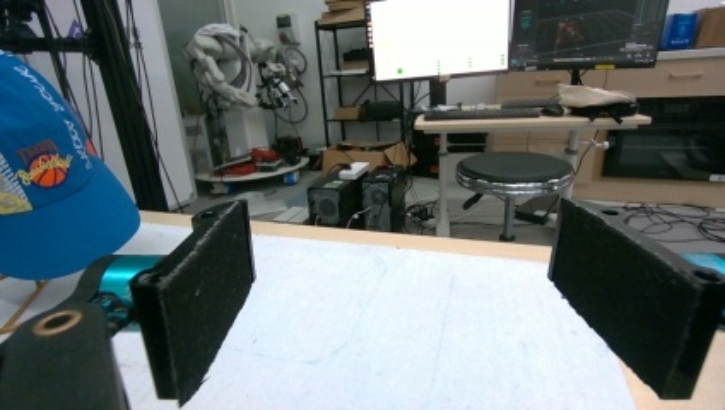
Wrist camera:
What's the camera's distance to point [288, 181] in meters?
3.16 m
Is the point at [55, 180] less than 0.6 m from the camera? Return a boolean.
true
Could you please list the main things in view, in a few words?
Gripper jaws, blue cap, white-covered table, monitors, desk, stool, robot arm, shelves, cables
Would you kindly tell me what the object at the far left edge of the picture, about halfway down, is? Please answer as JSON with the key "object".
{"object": "blue baseball cap"}
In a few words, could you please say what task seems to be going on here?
Unclear; the open gripper is held over a table, grasping nothing
